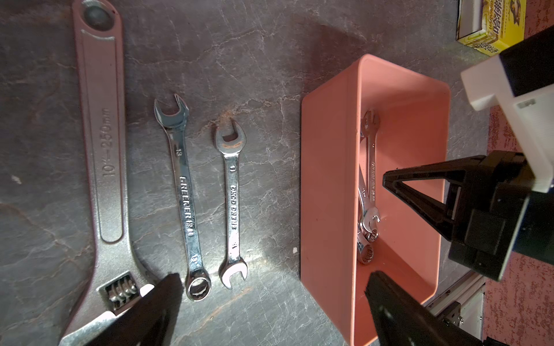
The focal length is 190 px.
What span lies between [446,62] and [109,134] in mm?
555

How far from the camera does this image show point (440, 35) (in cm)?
37.0

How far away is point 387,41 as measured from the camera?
293 millimetres

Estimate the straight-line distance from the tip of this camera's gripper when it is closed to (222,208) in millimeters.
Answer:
107

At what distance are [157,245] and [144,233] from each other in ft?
0.046

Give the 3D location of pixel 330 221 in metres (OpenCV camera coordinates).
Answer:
(0.051, 0.043, 0.179)

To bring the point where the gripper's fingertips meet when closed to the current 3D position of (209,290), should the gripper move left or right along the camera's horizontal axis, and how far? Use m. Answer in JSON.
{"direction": "left", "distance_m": 0.060}

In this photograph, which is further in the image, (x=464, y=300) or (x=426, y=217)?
(x=464, y=300)

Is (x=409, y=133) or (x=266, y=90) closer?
(x=266, y=90)

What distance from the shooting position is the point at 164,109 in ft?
0.521

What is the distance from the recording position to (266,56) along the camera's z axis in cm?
19.9

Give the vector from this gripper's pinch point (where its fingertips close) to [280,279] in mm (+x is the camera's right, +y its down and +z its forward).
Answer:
(7, 67, 131)

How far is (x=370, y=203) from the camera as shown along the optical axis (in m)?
0.284

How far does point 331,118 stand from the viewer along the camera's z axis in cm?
17.4

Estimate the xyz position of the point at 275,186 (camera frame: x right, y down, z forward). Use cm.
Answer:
(0.1, 1.5, 21.4)

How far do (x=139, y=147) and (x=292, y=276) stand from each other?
203mm

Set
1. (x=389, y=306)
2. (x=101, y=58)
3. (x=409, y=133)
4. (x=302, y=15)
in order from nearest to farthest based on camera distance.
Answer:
1. (x=389, y=306)
2. (x=101, y=58)
3. (x=302, y=15)
4. (x=409, y=133)

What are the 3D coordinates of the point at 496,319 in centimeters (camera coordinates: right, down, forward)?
(66.5, 41.5, 58.0)

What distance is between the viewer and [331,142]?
0.576 ft

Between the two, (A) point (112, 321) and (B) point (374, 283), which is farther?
(A) point (112, 321)

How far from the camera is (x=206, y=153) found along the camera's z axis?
0.176 metres

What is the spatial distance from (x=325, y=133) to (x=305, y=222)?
0.095 m

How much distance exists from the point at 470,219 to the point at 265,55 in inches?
8.75

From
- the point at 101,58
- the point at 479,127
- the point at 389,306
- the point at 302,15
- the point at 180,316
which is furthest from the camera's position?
the point at 479,127

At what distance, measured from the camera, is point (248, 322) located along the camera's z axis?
21.0 centimetres

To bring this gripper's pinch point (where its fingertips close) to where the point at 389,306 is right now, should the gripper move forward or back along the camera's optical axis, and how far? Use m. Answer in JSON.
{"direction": "back", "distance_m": 0.017}

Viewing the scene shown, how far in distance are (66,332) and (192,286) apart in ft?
0.258
